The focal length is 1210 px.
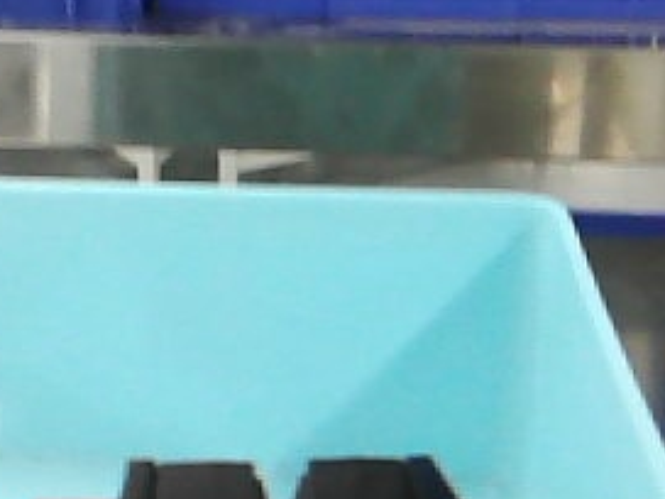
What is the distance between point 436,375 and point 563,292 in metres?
0.07

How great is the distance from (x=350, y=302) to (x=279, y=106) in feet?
0.76

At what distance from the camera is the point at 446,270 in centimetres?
39.8

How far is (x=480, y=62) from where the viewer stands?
599 millimetres

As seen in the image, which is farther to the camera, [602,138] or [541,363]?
[602,138]

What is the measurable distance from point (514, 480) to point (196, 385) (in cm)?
11.1

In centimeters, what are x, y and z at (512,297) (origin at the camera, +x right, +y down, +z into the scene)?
(5.9, 1.5, 39.8)

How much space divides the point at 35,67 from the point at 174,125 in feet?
0.26

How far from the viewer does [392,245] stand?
0.40 metres

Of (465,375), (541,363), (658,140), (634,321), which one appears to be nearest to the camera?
(541,363)

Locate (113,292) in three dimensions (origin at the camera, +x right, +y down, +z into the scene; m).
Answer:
(-0.074, 0.014, 0.404)

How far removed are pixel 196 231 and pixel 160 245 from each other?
0.044 ft

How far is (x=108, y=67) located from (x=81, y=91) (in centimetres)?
2.0

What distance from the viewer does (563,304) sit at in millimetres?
347

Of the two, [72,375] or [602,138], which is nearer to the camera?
[72,375]

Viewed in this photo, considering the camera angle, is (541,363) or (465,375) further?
(465,375)

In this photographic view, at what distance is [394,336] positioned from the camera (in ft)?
1.33

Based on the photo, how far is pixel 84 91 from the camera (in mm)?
617

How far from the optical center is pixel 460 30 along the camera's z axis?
0.68 metres

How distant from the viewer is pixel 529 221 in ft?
1.28

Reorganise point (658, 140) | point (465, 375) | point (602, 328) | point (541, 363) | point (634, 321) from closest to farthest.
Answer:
point (602, 328) → point (541, 363) → point (465, 375) → point (634, 321) → point (658, 140)

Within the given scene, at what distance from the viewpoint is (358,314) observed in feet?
1.33

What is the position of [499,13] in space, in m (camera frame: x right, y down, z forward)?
(0.104, -0.148, 0.757)
